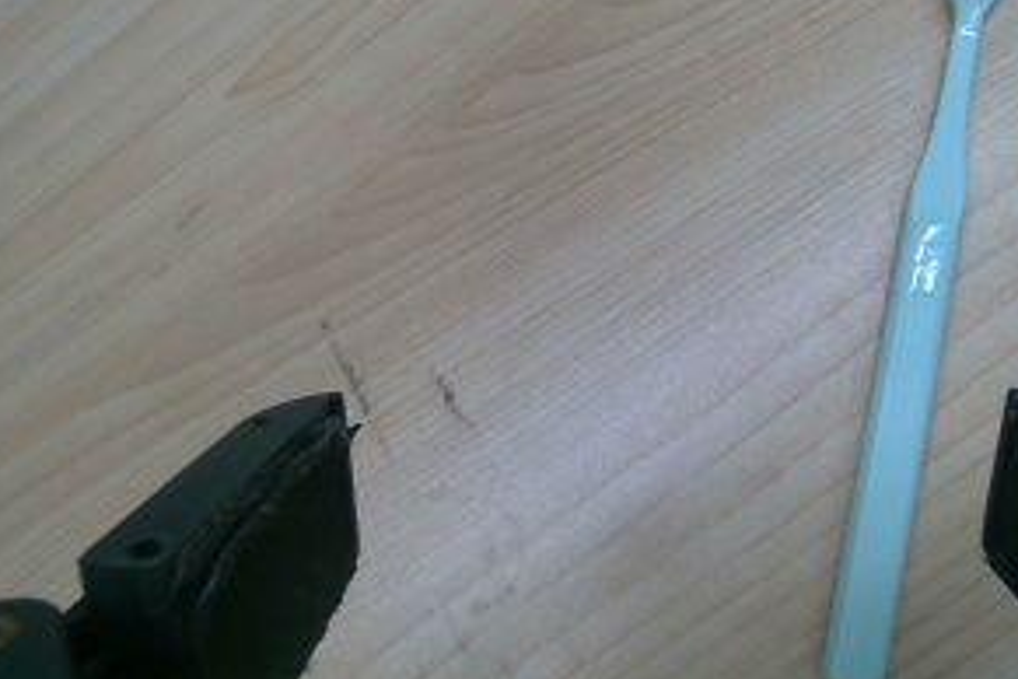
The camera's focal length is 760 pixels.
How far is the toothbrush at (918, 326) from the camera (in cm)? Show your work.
True span ≈ 1.2 cm
Edges: (887, 321), (942, 331)
Span in pixels = √((942 - 887)² + (331 - 321)²) = 56 px
Distance = focal length × true span / span in pixels = 760 × 1.2 / 56 = 16.3 cm
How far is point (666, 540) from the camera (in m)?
0.175
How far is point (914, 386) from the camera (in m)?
0.164
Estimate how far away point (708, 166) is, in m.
0.188
